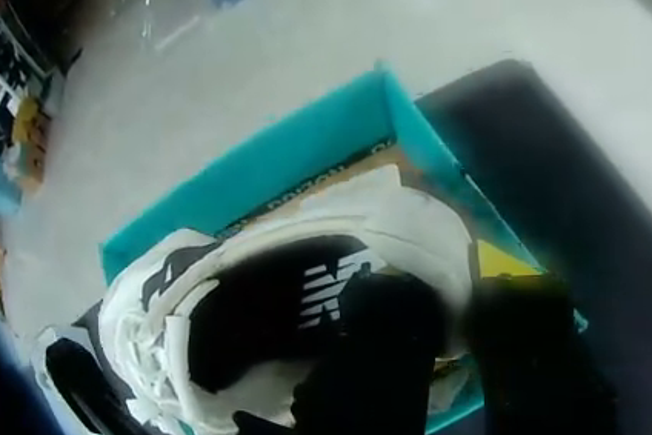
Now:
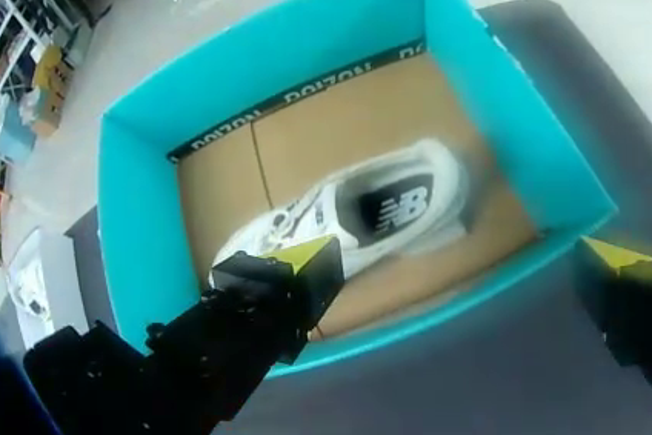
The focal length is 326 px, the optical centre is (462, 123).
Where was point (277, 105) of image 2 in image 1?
[261, 213]
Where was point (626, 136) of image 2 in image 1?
[601, 204]
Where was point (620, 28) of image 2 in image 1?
[590, 39]
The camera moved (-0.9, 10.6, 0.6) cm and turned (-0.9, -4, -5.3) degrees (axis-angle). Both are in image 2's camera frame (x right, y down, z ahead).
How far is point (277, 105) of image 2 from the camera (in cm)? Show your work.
Match in image 1: (261, 213)
Lens distortion: too large to triangulate
Estimated depth ≈ 35.6 cm
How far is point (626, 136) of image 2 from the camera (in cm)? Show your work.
Match in image 1: (601, 204)
Lens distortion: too large to triangulate
Estimated depth ≈ 38.7 cm
